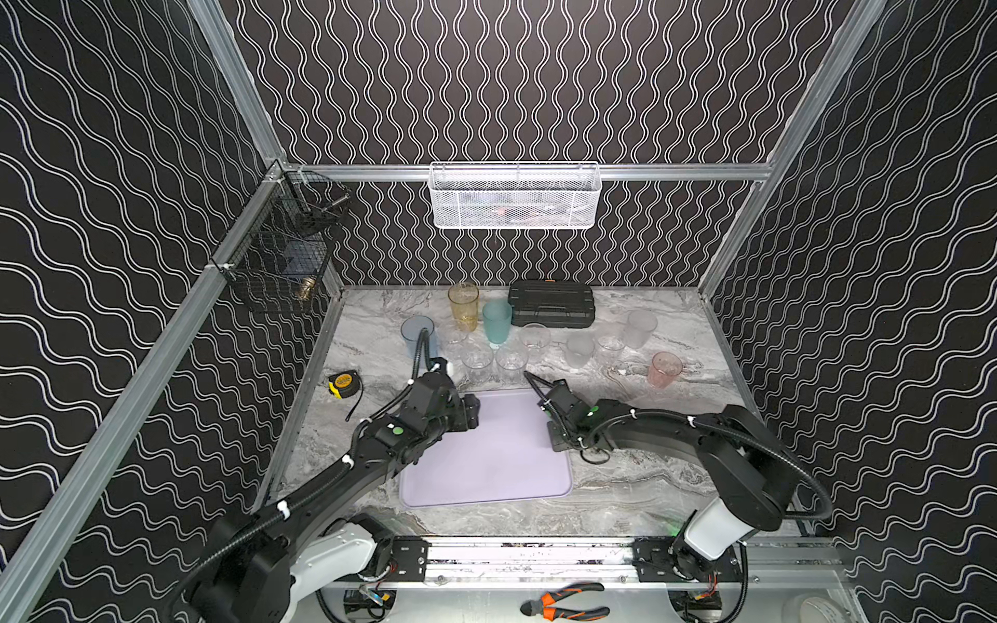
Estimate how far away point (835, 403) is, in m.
0.760
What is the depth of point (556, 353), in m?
1.074
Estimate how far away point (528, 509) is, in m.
0.823
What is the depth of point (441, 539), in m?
0.792
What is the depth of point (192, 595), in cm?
41.9
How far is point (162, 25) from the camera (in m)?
0.624
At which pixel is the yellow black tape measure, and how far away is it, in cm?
(342, 383), 97.8 cm
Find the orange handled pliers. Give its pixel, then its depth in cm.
(544, 606), 70.1 cm
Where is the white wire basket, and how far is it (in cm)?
(502, 195), 61.5 cm
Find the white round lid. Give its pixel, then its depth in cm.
(808, 608), 71.4 cm
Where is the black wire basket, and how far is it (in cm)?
(277, 254), 95.2 cm
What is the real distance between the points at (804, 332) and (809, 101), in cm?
48.7
